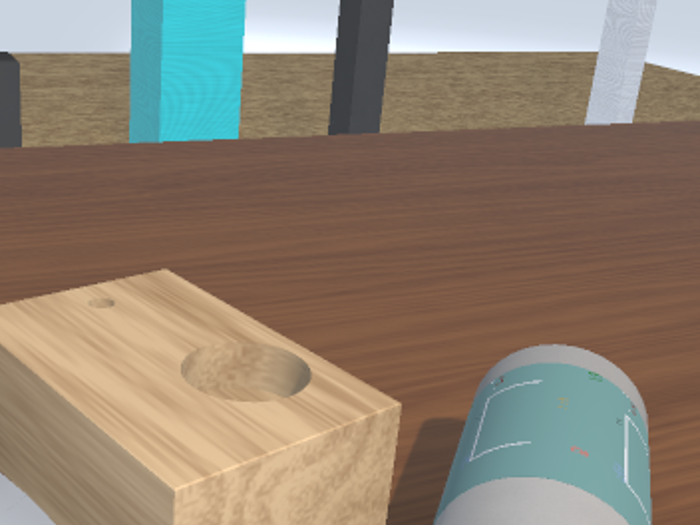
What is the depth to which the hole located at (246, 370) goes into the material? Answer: 1.7 cm
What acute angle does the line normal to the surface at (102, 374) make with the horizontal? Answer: 90 degrees
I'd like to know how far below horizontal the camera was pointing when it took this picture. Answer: 20 degrees
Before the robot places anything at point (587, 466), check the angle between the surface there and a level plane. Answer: 15 degrees
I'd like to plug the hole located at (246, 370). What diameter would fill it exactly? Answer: 4.1 cm
